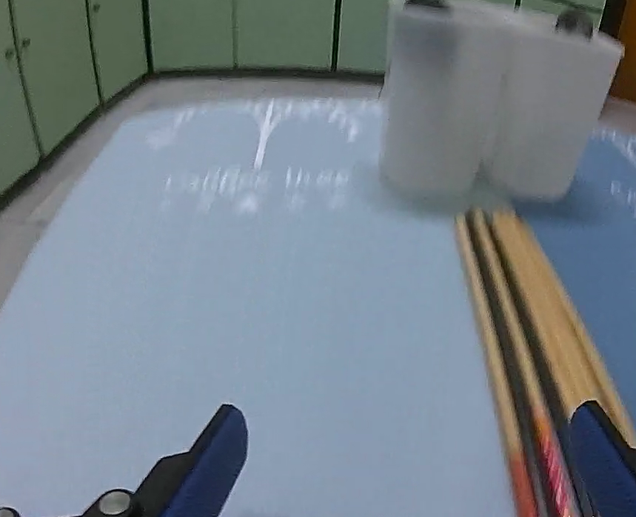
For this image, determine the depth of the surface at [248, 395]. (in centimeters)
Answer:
18.3 cm.
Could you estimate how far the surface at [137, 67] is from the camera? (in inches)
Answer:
75.9 in.
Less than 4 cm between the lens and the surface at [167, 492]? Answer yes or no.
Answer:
No.
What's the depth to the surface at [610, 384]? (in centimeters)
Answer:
17.3 cm.
